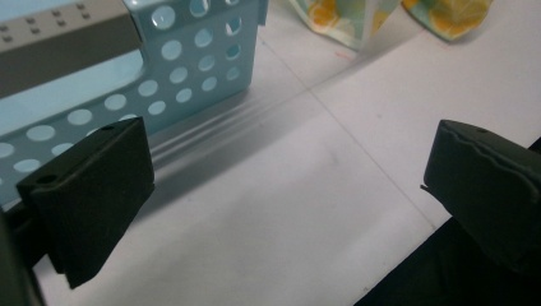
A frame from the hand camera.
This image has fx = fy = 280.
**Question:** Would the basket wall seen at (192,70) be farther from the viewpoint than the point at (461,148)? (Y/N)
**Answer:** Y

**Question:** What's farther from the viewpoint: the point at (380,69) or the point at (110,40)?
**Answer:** point at (380,69)

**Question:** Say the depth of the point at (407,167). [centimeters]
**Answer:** 15.9

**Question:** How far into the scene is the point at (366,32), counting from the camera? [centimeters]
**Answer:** 20.3

